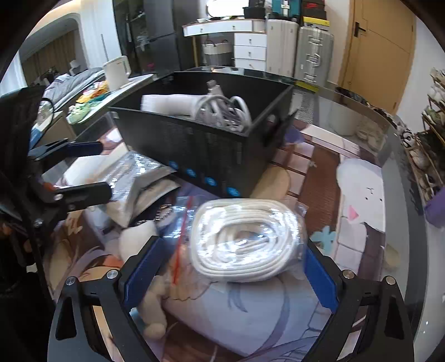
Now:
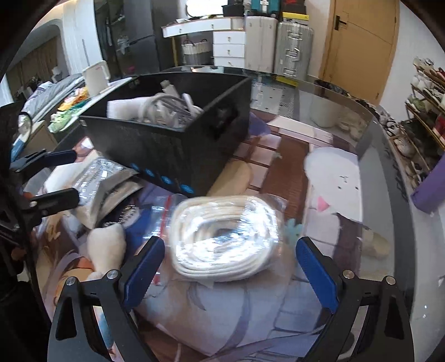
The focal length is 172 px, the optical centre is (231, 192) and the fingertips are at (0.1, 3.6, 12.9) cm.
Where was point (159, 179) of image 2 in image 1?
[202, 180]
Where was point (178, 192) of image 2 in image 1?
[221, 194]
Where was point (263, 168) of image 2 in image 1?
[300, 175]
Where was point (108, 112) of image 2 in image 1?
[144, 106]
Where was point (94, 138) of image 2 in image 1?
[126, 131]
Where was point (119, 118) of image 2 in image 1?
[162, 113]
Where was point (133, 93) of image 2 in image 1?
[168, 90]
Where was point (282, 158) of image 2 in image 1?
[317, 167]
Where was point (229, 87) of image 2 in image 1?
[279, 94]
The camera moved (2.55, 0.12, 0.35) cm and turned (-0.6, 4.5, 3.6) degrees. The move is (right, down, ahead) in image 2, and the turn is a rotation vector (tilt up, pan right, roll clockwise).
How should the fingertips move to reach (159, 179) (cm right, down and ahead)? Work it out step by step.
In image 1: (202, 180)
Lens distortion: too large to triangulate
Depth by eye ≈ 14.2 cm
Right of the camera ≈ -6.3 cm
Down from the camera ≈ -1.2 cm
From the fingertips = (right, down, depth) - fingertips = (-6.3, -1.2, 14.2) - (0.1, 3.6, 12.9) = (-6.4, -4.8, 1.3) cm
Would the fingertips close on that exact spot? no
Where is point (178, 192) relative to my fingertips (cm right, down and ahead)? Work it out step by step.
In image 1: (221, 194)
Lens distortion: small
With the camera's turn undone = (221, 194) rotated by (0.6, -4.5, -3.6) degrees = (207, 193)
Shift in x = 207 - 178 = 29 px
Pixels from centre = 207 - 231 = -24 px
Depth = (focal length × move right - pixels from centre × move ahead) / shift = (172 × 2.55 - (-24) × 0.35) / 29 = (438.6 - (-8.4)) / 29 = 447 / 29 = 15.4 cm
Right of the camera ≈ -4.9 cm
Down from the camera ≈ 0.0 cm
From the fingertips = (right, down, depth) - fingertips = (-4.9, 0.0, 15.4) - (0.1, 3.6, 12.9) = (-5.0, -3.6, 2.5) cm
Would the fingertips close on that exact spot? no
